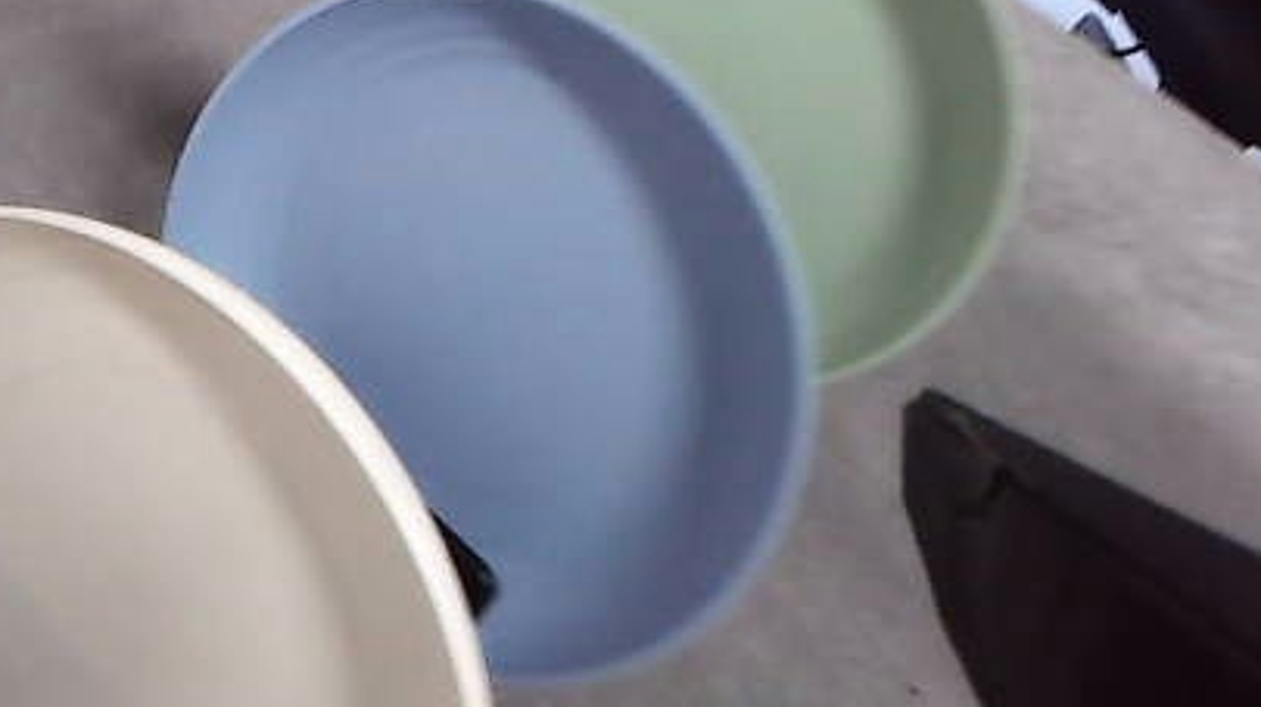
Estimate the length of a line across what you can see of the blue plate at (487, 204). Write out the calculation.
True size ~ 19.3 cm
Edge pixels: (312, 9), (746, 580)
Size in the image = sqrt((746 - 312)**2 + (580 - 9)**2) = 717 px
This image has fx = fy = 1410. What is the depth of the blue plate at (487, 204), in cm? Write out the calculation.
Distance from the camera = focal length * true size / size in the image = 1410 * 19.3 / 717 = 38.0 cm
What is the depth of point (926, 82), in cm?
46.8
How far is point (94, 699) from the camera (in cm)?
33.9
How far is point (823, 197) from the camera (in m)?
0.49
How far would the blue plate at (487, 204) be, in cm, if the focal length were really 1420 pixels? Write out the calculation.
Distance from the camera = focal length * true size / size in the image = 1420 * 19.3 / 717 = 38.2 cm
